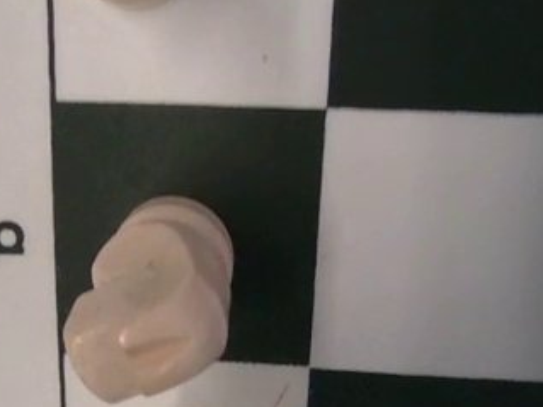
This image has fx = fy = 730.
- If I'm looking through this camera, how far away is the point at 317,16? Reply in plain English.
- It's about 0.098m away.
- Tell me the distance from the viewpoint to the point at 297,84. Reply in plain English.
- About 0.100m from the camera.
- Range to the point at 305,101? Reply in plain English.
- Looks like 0.100m.
- what is distance of the point at 17,50 to the camera
Reply in plain English.
- Estimated at 0.098m.
- At what distance from the camera does the point at 358,392 appear? Reply in plain English.
- Close to 0.108m.
- Can you tell how far the point at 310,116 is from the camera? Reply in plain English.
- That's 0.100m.
